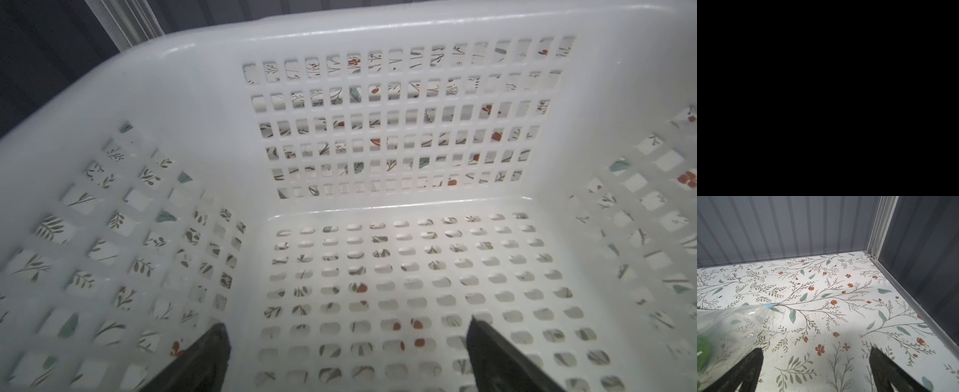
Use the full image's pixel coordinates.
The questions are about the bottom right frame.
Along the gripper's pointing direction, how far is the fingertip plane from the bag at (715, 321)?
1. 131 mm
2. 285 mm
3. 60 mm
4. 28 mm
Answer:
1
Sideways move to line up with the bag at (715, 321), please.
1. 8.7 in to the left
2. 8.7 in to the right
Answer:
1
